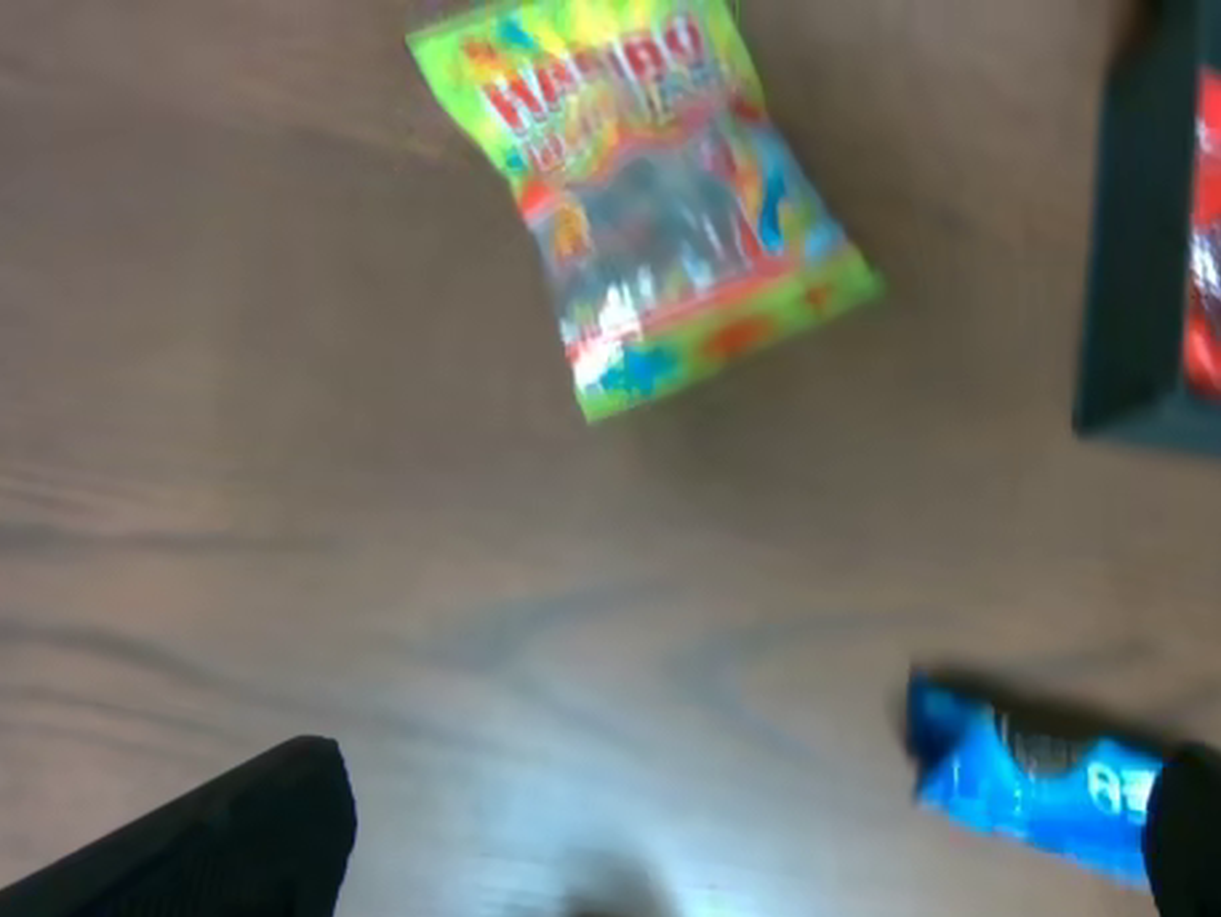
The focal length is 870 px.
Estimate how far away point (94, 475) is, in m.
0.362
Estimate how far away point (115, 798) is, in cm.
34.7
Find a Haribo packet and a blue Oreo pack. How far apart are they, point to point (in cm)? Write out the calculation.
Haribo packet: pixel (603, 94), depth ≈ 36.8 cm
Blue Oreo pack: pixel (1041, 787), depth ≈ 33.5 cm
Offset in the image plane ≈ 33.4 cm
Depth offset = 36.8 - 33.5 = 3.3 cm
Total distance = sqrt(offset in the image plane^2 + depth offset^2) = sqrt(33.4^2 + 3.3^2) = 33.6 cm
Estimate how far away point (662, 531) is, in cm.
37.8
